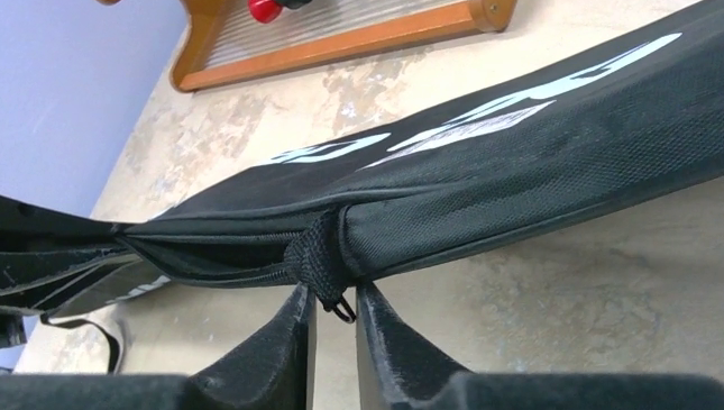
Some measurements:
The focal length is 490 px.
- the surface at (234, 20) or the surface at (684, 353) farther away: the surface at (234, 20)
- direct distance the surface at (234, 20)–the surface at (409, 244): 62.1 cm
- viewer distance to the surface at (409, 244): 13.2 cm
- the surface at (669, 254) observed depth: 22.4 cm
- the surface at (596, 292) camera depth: 23.6 cm
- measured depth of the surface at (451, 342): 27.2 cm
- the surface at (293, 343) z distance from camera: 9.1 cm
